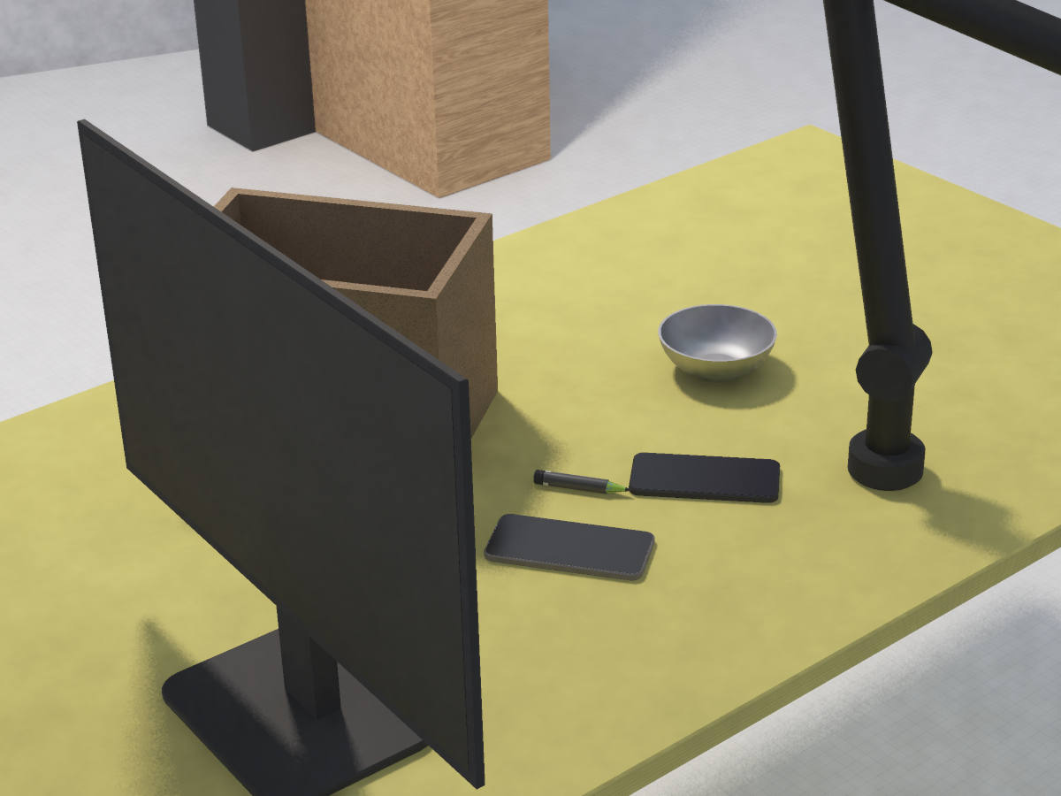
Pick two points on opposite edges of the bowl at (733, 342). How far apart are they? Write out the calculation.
Physical size ~ 12.8 cm
Opposite edges: (660, 342), (774, 342)
Size in the image = 774 - 660 = 114 px
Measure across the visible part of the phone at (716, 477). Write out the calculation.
Physical size ~ 15.4 cm
Opposite edges: (630, 473), (778, 481)
Size in the image = sqrt((778 - 630)**2 + (481 - 473)**2) = 148 px
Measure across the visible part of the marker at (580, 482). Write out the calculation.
Physical size ~ 10.2 cm
Opposite edges: (534, 476), (631, 490)
Size in the image = sqrt((631 - 534)**2 + (490 - 476)**2) = 98 px
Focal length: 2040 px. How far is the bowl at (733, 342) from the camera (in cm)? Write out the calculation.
Depth = focal length * physical size / size in the image = 2040 * 12.8 / 114 = 229.1 cm
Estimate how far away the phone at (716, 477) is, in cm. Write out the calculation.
Depth = focal length * physical size / size in the image = 2040 * 15.4 / 148 = 212.3 cm
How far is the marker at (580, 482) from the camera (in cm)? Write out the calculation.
Depth = focal length * physical size / size in the image = 2040 * 10.2 / 98 = 212.3 cm
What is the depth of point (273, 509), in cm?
169.2
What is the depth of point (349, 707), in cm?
180.4
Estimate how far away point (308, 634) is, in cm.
171.9
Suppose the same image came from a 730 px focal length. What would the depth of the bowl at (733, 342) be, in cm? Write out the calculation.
Depth = focal length * physical size / size in the image = 730 * 12.8 / 114 = 82.0 cm
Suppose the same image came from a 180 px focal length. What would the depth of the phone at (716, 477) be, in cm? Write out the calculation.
Depth = focal length * physical size / size in the image = 180 * 15.4 / 148 = 18.7 cm
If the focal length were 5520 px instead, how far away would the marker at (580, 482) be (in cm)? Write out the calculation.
Depth = focal length * physical size / size in the image = 5520 * 10.2 / 98 = 574.5 cm
